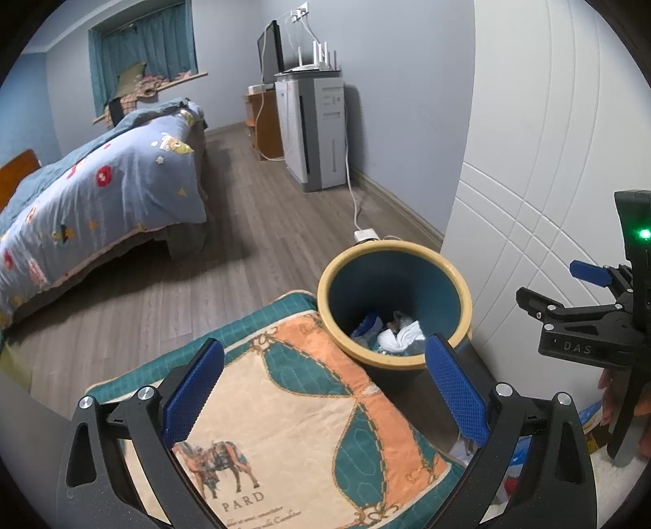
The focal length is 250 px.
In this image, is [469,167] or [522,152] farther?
[469,167]

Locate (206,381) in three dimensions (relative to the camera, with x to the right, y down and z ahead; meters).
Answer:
(-0.051, 0.047, 0.089)

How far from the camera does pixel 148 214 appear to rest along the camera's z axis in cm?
66.6

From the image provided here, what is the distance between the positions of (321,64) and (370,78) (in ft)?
0.95

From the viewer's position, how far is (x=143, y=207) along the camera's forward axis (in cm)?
64.9

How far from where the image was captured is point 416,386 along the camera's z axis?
0.52 m

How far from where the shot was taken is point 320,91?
88.4cm

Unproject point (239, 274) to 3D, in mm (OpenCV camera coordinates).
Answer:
(-294, 18, 819)

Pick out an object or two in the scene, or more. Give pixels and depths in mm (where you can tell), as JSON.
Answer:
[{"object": "patterned cushion", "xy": [285, 407], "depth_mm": 296}, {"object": "round trash bin", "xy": [448, 269], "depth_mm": 423}, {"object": "bed", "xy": [102, 183]}]

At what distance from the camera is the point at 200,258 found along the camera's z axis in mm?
890

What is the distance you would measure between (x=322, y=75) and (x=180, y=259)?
98.0 cm

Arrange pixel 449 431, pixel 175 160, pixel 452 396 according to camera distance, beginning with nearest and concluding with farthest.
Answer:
pixel 452 396 < pixel 449 431 < pixel 175 160

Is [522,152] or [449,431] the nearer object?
[522,152]

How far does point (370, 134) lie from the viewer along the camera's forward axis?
3.192ft

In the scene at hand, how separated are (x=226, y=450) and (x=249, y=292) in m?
0.54

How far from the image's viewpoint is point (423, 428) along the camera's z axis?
0.44 metres

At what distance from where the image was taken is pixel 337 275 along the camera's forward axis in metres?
0.44

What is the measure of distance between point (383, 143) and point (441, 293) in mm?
739
